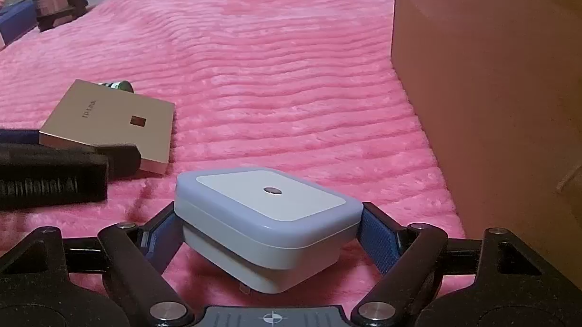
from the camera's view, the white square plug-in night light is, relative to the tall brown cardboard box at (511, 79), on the left.
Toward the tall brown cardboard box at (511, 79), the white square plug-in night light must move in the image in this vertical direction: up.
